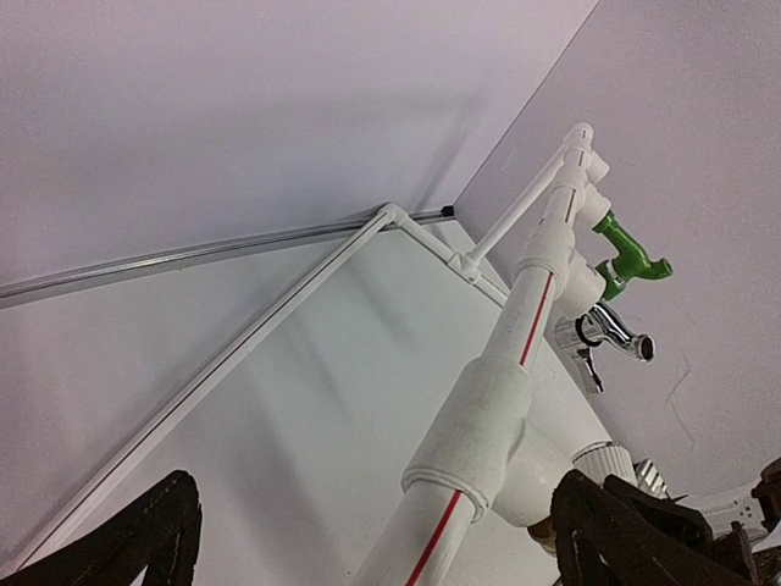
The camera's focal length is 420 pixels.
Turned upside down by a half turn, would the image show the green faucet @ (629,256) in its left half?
yes
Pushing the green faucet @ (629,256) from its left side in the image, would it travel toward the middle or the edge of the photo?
the edge
